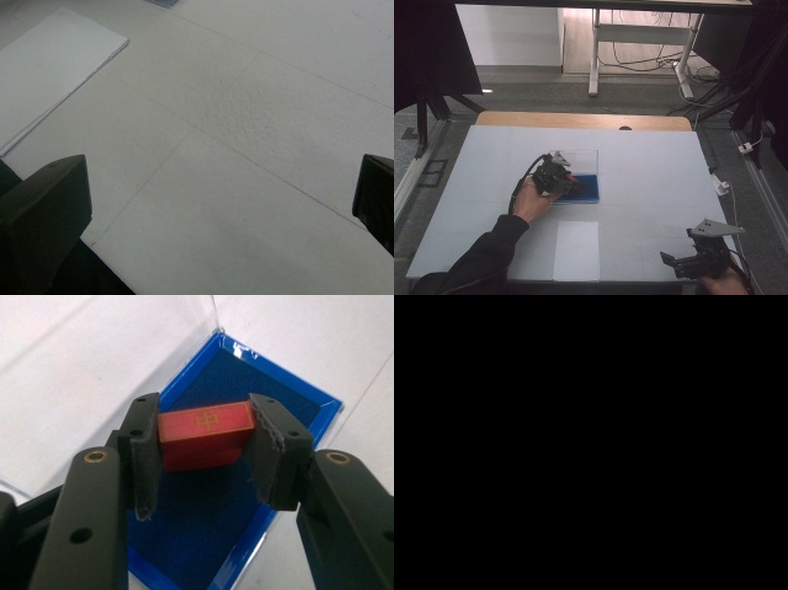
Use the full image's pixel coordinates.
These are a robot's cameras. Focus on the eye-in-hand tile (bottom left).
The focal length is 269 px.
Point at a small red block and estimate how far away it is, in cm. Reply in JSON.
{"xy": [203, 431], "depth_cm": 9.8}
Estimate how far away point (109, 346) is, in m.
0.178
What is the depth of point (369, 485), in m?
0.066
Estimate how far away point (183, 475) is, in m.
0.132
